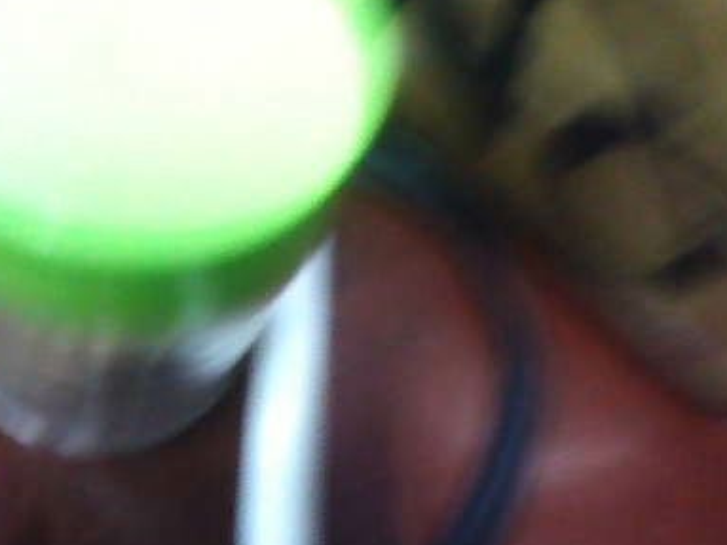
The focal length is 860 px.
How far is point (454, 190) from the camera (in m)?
0.169
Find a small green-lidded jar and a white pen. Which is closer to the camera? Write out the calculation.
Small green-lidded jar: pixel (120, 78), depth ≈ 7.7 cm
White pen: pixel (281, 494), depth ≈ 12.9 cm
Depths: 7.7 < 12.9
Closer to the camera: small green-lidded jar
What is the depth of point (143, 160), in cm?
7.4
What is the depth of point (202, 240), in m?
0.073
